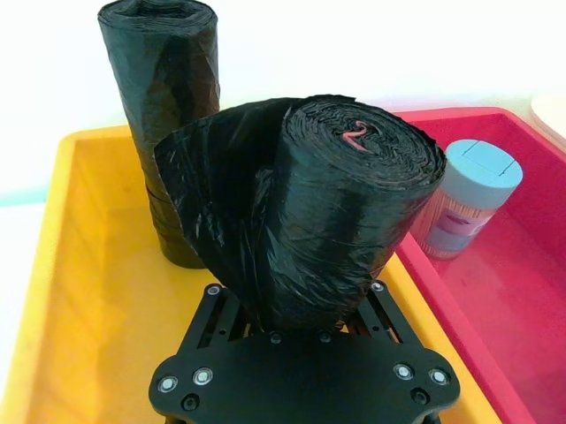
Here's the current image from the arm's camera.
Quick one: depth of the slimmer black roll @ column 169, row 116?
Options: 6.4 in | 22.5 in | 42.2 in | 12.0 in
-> 6.4 in
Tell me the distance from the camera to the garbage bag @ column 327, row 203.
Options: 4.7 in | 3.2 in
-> 3.2 in
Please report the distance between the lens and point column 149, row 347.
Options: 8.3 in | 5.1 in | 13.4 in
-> 8.3 in
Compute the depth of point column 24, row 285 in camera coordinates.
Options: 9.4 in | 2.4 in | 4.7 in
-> 9.4 in
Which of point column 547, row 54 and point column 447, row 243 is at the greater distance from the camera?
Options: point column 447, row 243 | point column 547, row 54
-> point column 547, row 54
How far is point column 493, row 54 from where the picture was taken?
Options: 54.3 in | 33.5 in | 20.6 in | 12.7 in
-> 12.7 in
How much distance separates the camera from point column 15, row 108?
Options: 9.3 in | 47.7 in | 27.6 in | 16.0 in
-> 9.3 in
